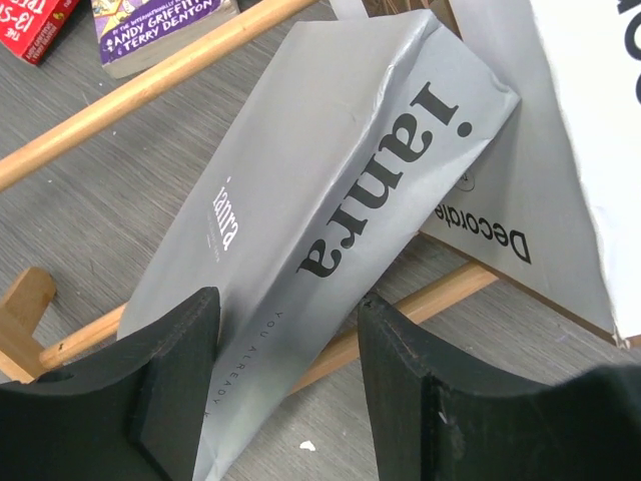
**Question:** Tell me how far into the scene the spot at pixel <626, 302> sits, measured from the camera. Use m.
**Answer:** I'd say 0.132 metres.

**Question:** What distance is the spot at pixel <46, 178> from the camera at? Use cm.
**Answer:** I'd estimate 37.8 centimetres.

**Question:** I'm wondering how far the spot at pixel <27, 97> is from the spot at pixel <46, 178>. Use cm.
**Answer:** My estimate is 9.3 centimetres.

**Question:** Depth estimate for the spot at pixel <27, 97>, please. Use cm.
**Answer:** Close to 40.2 centimetres.

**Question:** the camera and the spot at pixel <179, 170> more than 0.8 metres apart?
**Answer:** no

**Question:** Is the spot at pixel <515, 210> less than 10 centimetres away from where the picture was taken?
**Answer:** no

